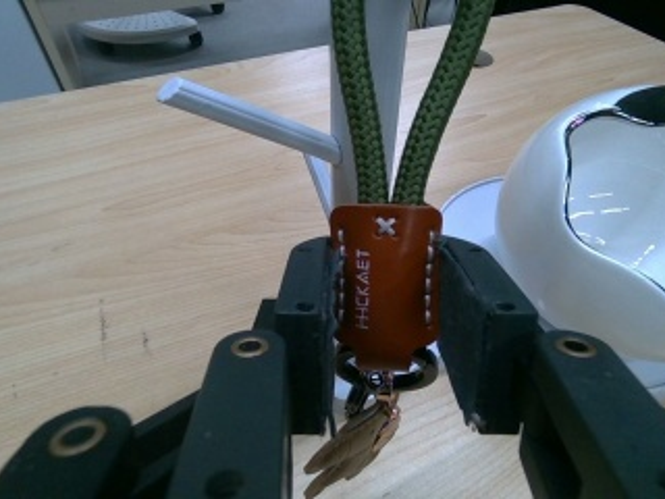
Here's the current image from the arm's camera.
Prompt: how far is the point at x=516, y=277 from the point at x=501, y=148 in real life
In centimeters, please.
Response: 19.1 centimeters.

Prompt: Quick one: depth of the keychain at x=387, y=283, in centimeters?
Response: 9.8 centimeters.

